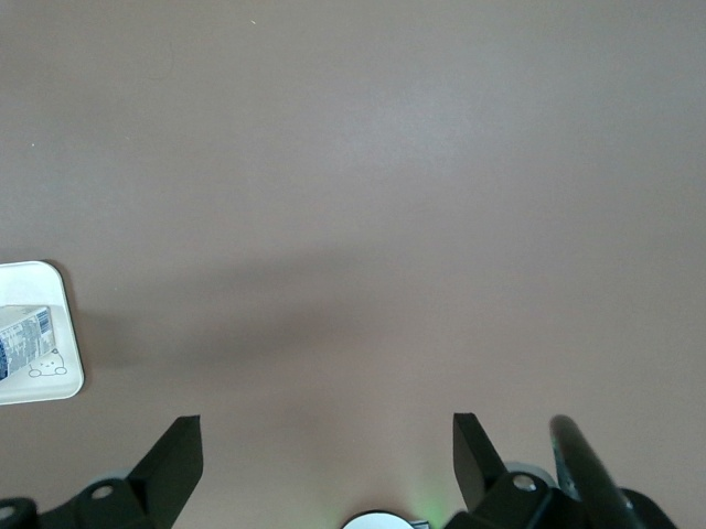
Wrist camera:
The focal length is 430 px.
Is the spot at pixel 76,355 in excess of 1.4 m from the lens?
No
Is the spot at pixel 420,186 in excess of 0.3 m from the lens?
Yes
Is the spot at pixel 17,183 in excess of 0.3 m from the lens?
Yes
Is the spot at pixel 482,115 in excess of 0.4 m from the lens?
Yes
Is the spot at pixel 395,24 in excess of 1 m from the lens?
No
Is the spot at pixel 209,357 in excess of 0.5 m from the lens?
Yes
